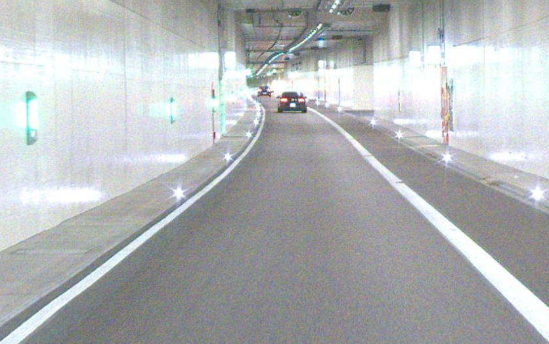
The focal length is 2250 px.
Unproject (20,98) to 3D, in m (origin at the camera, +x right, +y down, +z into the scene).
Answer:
(-2.51, -0.72, 22.29)

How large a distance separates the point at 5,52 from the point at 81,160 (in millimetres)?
6038

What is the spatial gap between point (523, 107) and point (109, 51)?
22.1 meters

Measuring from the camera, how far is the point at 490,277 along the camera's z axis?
20.0 meters

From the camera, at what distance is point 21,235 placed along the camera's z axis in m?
22.3

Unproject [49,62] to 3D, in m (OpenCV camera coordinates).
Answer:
(-2.45, -1.18, 24.62)

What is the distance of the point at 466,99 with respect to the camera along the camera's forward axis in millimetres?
68888

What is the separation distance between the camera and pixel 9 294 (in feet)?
57.5

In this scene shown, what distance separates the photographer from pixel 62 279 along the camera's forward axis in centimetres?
1915

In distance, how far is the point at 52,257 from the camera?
2172 centimetres

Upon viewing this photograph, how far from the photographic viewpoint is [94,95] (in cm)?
2914

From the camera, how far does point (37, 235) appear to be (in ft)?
76.6

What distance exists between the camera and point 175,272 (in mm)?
20157

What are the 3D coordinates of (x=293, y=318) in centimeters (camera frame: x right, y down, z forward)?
(14, 104, 1606)

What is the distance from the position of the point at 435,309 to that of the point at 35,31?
25.6 ft

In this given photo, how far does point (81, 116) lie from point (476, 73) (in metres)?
39.3
